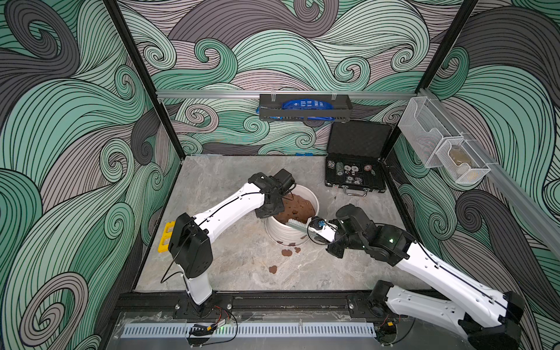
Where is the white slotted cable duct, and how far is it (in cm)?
(184, 330), 70.6 cm
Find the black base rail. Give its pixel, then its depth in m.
(316, 303), 0.775 m
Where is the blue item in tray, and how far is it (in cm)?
(297, 104), 94.6 cm
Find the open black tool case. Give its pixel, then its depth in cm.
(353, 164), 119.1 cm
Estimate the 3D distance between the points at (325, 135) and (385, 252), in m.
0.798
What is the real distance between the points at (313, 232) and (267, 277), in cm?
33.8
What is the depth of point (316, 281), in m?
0.807
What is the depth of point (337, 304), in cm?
76.0
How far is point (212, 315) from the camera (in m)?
0.723
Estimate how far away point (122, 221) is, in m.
0.784
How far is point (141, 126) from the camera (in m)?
0.895
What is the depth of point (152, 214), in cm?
98.5
